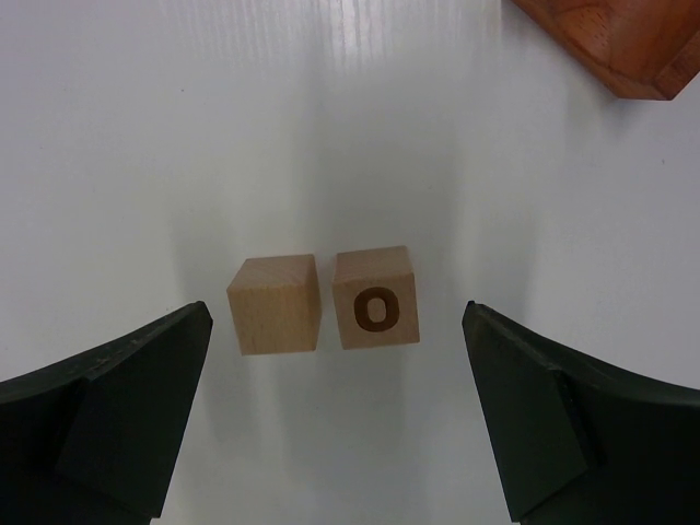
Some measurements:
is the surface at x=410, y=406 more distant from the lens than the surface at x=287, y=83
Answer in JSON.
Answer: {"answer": true}
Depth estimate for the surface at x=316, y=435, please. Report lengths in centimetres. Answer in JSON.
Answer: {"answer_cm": 21.9}
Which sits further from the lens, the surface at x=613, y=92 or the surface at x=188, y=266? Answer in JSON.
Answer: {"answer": "surface at x=188, y=266"}
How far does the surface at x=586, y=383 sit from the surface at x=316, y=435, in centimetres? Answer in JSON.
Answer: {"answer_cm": 16.8}
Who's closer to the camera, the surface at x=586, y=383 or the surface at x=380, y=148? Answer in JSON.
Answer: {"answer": "surface at x=586, y=383"}
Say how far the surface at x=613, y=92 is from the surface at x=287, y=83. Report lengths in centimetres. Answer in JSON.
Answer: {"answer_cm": 11.7}
